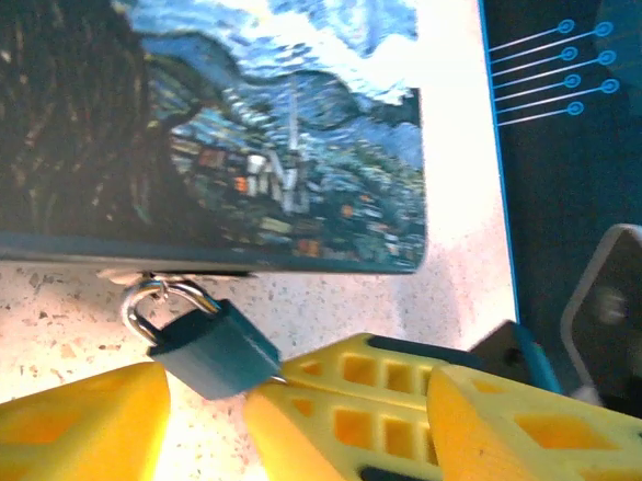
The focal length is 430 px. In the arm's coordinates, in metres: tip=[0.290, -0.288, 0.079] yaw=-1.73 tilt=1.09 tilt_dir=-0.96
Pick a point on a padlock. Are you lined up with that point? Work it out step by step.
Padlock: at (209, 347)
Where the gripper would land if it went straight down: (220, 375)
Gap right in the picture ≈ -0.007 m
Gap up in the picture ≈ 0.008 m
Picture right, in the arm's axes = (cos(yaw), sin(yaw)) = (cos(-1.73), sin(-1.73)) = (-0.159, -0.987)
Picture up, in the arm's axes = (-sin(yaw), cos(yaw)) = (0.987, -0.159)
Move = gap right × picture right + gap up × picture up = -0.007 × (-0.159, -0.987) + 0.008 × (0.987, -0.159) = (0.009, 0.006) m
Target = tip + move = (0.290, -0.288) + (0.009, 0.006) = (0.299, -0.282) m
Distance to move = √(0.009² + 0.006²) = 0.011 m
Lined up (within 0.02 m)? 0.011 < 0.02, so yes
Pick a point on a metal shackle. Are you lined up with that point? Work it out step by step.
Metal shackle: at (190, 290)
Where the gripper would land if it went straight down: (220, 375)
Gap right in the picture ≈ -0.011 m
Gap up in the picture ≈ 0.020 m
Picture right, in the arm's axes = (cos(yaw), sin(yaw)) = (cos(-1.73), sin(-1.73)) = (-0.159, -0.987)
Picture up, in the arm's axes = (-sin(yaw), cos(yaw)) = (0.987, -0.159)
Move = gap right × picture right + gap up × picture up = -0.011 × (-0.159, -0.987) + 0.020 × (0.987, -0.159) = (0.021, 0.008) m
Target = tip + move = (0.290, -0.288) + (0.021, 0.008) = (0.311, -0.280) m
Distance to move = √(0.021² + 0.008²) = 0.022 m
Lined up (within 0.02 m)? 0.022 ≥ 0.02, so no
